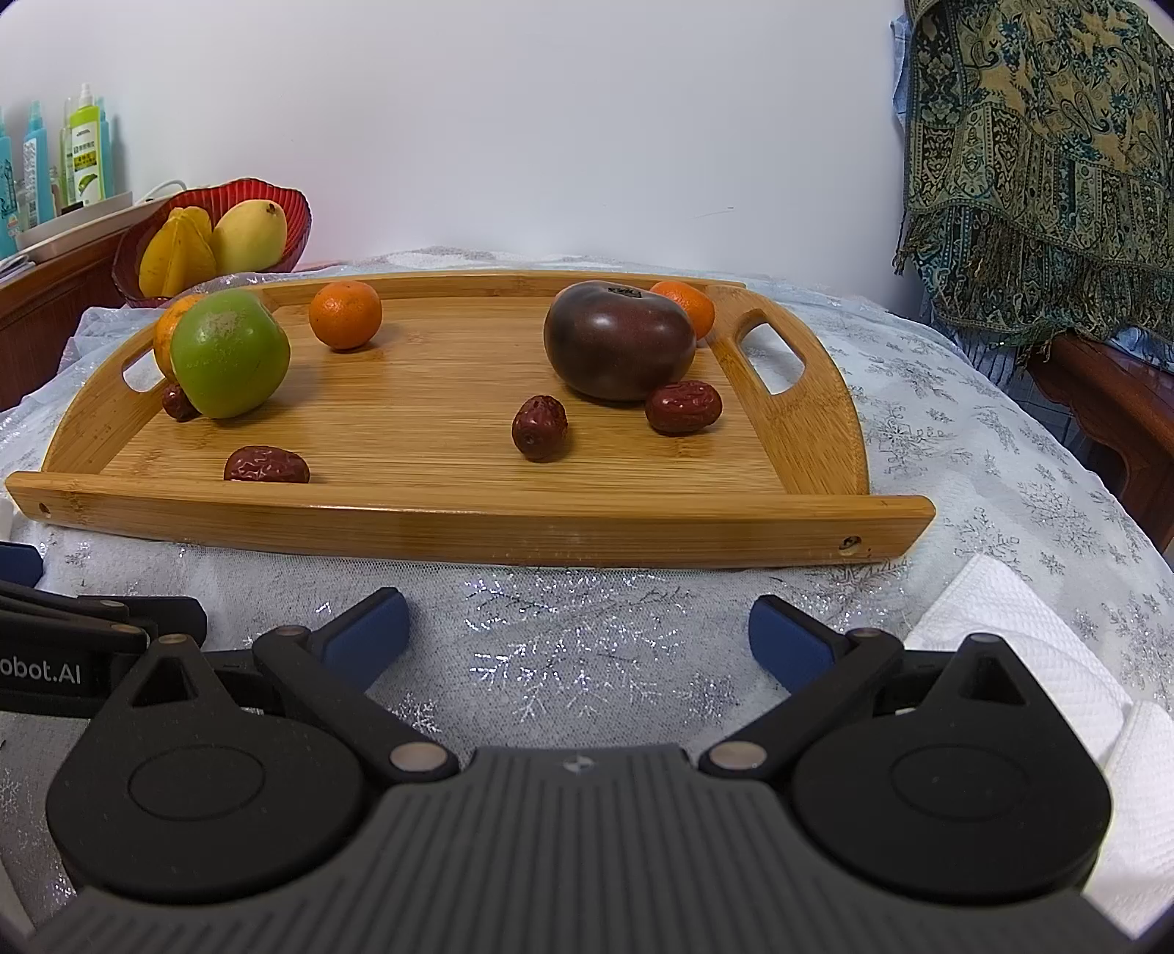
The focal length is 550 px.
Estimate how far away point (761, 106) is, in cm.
52.5
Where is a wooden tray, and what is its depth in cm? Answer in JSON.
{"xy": [401, 425], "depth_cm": 21.8}
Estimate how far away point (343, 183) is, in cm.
58.4
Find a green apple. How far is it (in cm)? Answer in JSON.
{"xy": [230, 352], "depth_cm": 18.9}
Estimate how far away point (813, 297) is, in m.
0.467
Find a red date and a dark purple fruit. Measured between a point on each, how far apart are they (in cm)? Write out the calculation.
Red date: pixel (687, 405), depth ~ 20.9 cm
Dark purple fruit: pixel (617, 343), depth ~ 21.2 cm
Difference across the image ~ 3.7 cm
Depth difference = 21.2 - 20.9 = 0.3 cm
Distance = sqrt(difference across the image**2 + depth difference**2) = sqrt(3.7**2 + 0.3**2) = 3.7 cm
